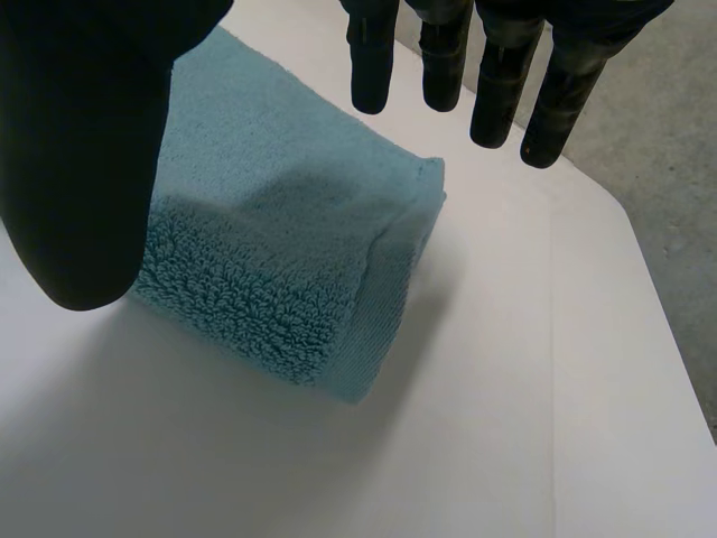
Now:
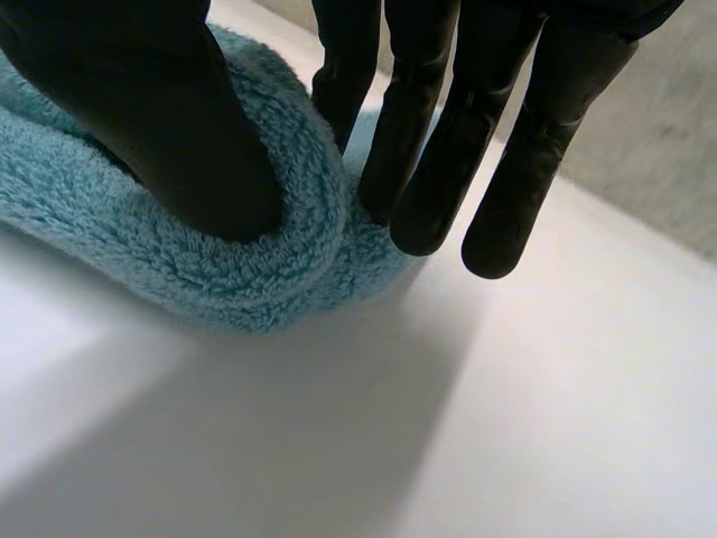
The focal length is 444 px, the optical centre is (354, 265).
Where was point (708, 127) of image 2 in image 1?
[536, 52]
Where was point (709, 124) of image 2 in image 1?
[537, 49]
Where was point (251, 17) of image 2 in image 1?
out of view
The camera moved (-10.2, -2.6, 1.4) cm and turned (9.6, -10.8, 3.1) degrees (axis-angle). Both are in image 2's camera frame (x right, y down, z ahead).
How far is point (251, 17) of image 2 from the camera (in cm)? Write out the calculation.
In image 1: out of view, so can't triangulate
Depth by eye: about 64.6 cm
